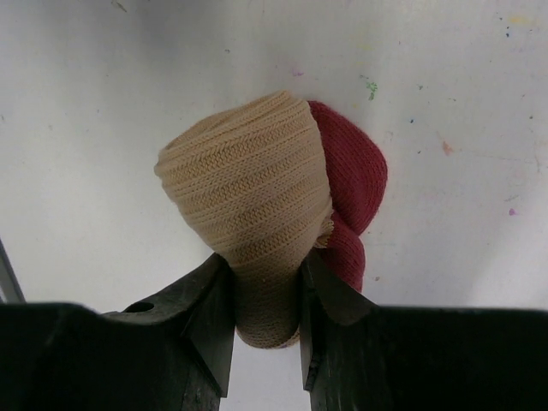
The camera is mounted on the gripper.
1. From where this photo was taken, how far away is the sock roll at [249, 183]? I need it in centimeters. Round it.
10
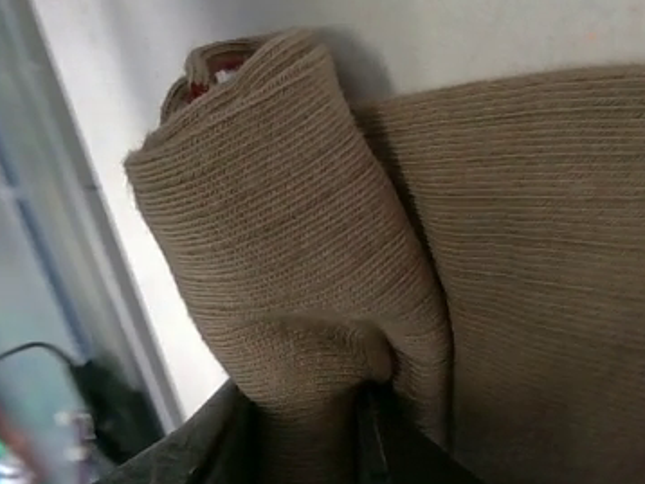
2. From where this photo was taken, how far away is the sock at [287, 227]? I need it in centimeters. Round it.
11
